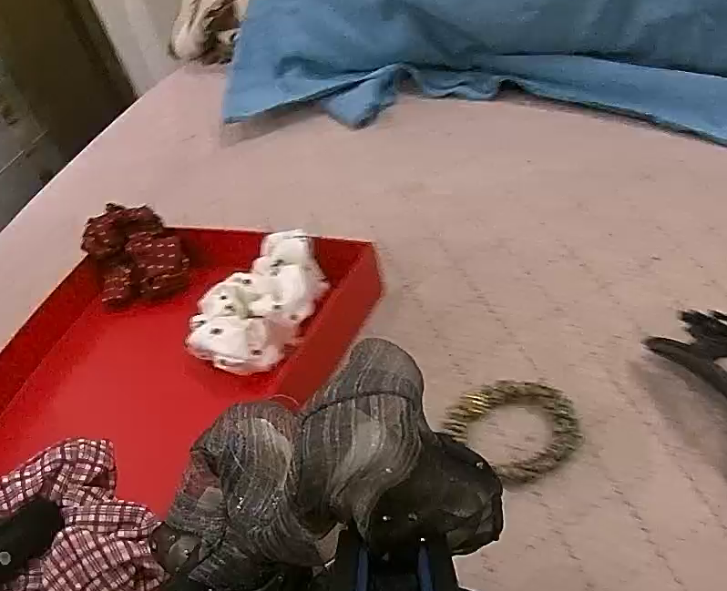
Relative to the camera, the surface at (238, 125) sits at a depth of 59 centimetres.
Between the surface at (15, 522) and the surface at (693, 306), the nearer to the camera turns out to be the surface at (15, 522).
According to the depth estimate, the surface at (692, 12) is 38 centimetres from the camera.
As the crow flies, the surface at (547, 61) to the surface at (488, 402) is 38 centimetres.
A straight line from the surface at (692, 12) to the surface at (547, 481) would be 43 centimetres long.
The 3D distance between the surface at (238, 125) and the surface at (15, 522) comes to 50 centimetres.
